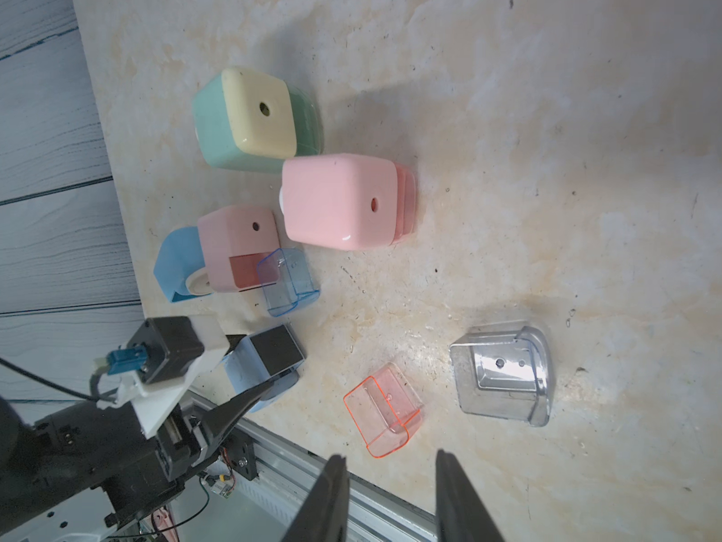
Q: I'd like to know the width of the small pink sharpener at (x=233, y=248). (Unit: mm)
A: about 77 millimetres
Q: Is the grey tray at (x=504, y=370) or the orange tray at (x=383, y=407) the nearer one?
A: the grey tray
